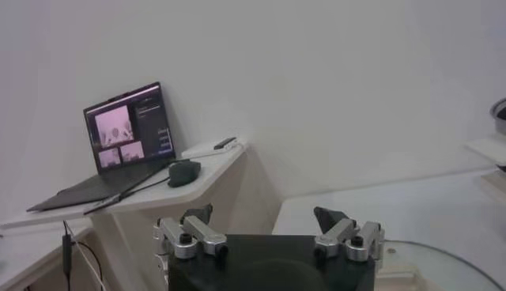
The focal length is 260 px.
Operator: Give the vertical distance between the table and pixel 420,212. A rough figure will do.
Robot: It's 0 centimeters up.
